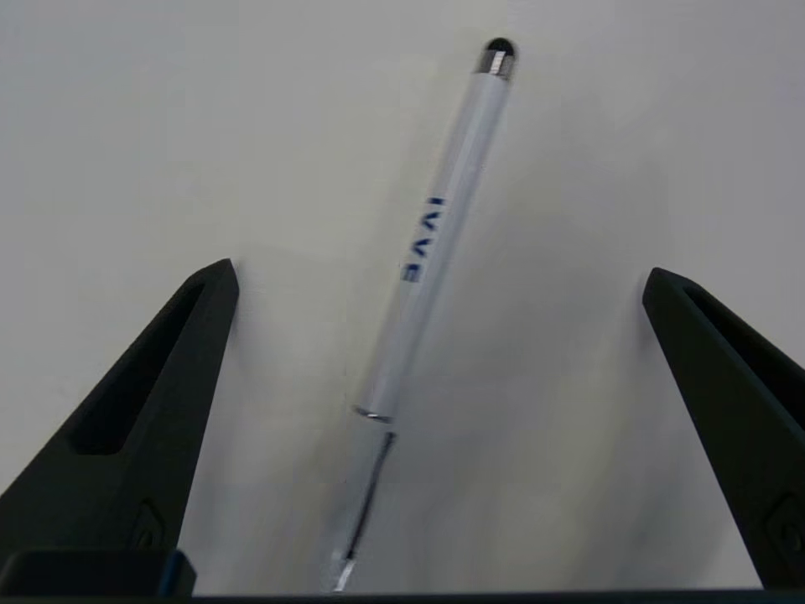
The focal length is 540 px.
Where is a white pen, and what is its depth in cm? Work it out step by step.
Position in the image: (423, 265)
Edge pixels: (328, 566), (500, 37)
Size in pixels = √((500 − 328)² + (566 − 37)²) = 556 px
Actual size ≈ 12.1 cm
Distance = focal length × actual size ÷ size in pixels = 540 × 12.1 ÷ 556 = 11.8 cm
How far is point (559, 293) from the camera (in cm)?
12.0
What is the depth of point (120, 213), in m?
0.113
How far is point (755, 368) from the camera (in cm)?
8.9
